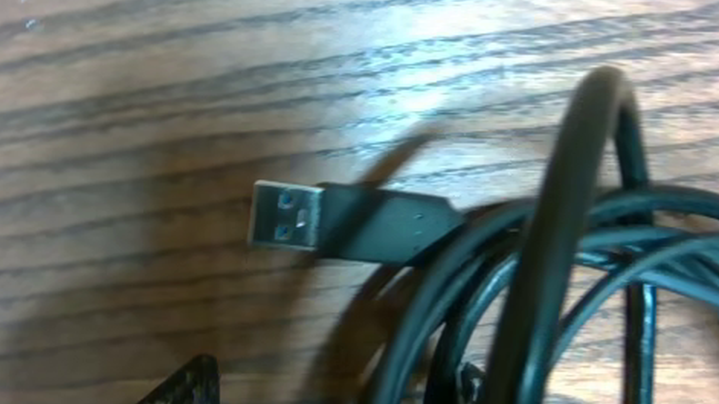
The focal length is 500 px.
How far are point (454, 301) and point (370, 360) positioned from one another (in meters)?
0.022

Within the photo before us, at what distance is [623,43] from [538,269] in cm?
7.5

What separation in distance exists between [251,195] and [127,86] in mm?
31

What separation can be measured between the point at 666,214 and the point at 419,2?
0.229 feet

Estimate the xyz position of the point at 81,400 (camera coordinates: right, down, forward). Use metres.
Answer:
(-0.054, 0.039, 0.093)

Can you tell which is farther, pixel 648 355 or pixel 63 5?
pixel 648 355

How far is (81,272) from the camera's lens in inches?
3.62

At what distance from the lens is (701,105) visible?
0.110m

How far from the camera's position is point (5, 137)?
0.088 m

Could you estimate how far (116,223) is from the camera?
0.303ft

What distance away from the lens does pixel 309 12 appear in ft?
0.313

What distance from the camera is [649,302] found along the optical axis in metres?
0.109

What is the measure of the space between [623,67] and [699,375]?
7.2 cm

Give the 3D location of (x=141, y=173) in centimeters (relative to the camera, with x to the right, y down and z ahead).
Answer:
(-4.1, -0.5, 9.2)

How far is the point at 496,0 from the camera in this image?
0.101 meters

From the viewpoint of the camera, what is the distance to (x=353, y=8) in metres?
0.097

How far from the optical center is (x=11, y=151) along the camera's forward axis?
0.089 m

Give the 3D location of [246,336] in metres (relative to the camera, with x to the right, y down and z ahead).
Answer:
(-0.023, 0.027, 0.098)

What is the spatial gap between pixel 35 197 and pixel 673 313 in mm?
135
